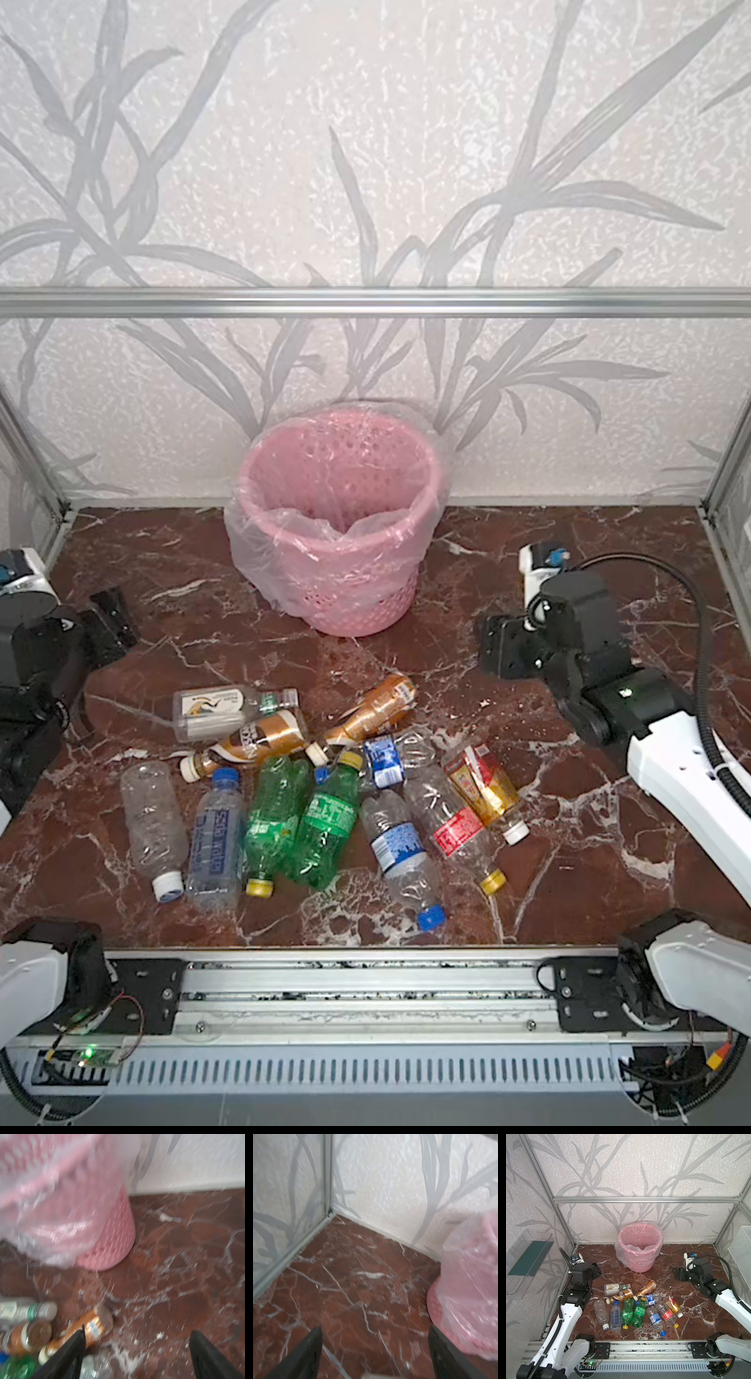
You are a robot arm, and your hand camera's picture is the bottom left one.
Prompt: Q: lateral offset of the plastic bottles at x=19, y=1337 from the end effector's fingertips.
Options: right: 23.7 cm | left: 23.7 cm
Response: left: 23.7 cm

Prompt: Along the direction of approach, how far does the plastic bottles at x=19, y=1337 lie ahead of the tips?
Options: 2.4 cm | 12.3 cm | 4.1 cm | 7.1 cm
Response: 12.3 cm

